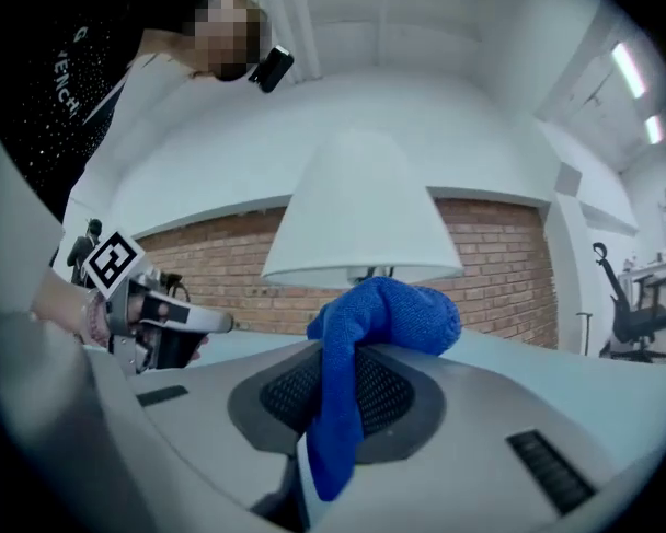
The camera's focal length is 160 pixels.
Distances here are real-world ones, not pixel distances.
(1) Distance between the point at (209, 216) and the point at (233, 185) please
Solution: 0.27 m.
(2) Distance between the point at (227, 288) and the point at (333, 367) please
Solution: 1.01 m.
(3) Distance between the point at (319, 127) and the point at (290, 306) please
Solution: 1.08 m.
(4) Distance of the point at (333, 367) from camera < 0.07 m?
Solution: No.
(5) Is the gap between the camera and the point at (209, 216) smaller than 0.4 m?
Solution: No.
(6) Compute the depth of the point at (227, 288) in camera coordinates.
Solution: 0.88 m.
